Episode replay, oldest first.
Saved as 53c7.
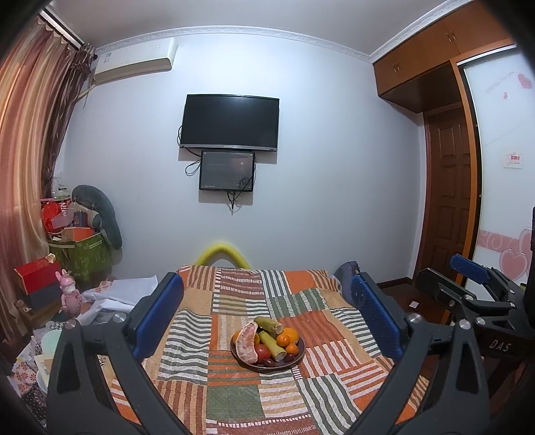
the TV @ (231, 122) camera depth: 1.4 m
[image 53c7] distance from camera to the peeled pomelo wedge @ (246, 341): 0.4 m
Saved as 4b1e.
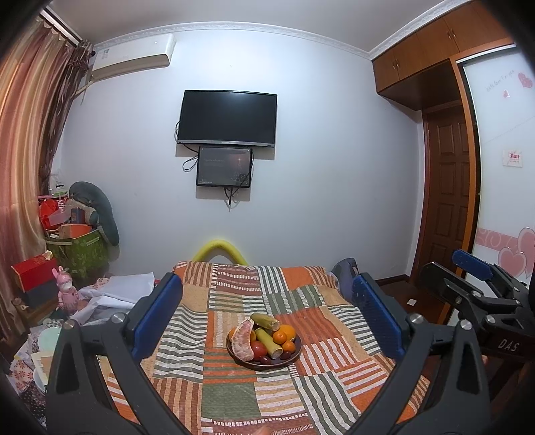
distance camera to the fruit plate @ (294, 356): 0.4 m
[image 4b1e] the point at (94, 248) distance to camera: 1.1 m
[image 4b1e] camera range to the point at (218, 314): 0.6 m
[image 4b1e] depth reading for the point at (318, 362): 0.4 m
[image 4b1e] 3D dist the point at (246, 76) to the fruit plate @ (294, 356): 1.8 m
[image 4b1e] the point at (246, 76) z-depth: 1.4 m
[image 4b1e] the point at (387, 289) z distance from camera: 1.8 m
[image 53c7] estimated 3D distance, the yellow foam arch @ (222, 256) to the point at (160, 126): 1.2 m
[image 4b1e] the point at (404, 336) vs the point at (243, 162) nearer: The point at (404, 336)
